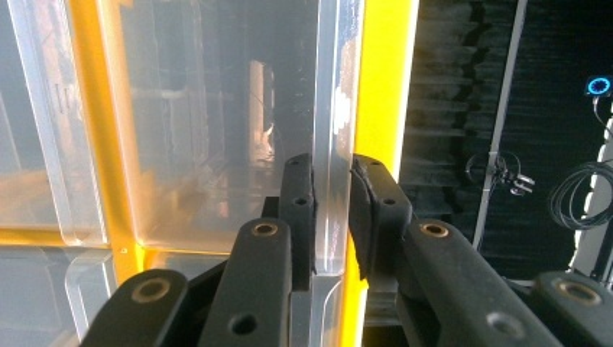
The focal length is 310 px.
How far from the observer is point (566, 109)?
1774 millimetres

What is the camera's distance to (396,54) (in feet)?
0.332

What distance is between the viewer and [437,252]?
6.5cm

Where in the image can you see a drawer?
(217, 109)

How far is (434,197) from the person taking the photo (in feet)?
6.181

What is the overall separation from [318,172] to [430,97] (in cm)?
187.5

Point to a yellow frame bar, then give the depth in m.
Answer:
(383,87), 0.092 m

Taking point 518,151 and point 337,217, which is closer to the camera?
point 337,217

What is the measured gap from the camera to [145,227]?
0.123 meters

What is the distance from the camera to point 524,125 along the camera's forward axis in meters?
1.792

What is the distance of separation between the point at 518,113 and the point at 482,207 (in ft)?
1.889

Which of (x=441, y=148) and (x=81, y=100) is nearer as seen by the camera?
(x=81, y=100)

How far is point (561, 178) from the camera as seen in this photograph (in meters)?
1.089

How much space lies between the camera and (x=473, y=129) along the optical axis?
70.95 inches

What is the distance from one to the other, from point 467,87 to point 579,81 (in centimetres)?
61.9

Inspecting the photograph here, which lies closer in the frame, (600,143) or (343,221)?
(343,221)

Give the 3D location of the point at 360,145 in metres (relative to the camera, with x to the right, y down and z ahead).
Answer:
(0.017, -0.009, 0.097)

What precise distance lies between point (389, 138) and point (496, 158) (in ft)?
6.624

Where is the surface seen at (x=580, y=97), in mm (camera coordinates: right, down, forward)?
(1558, -435, 1762)
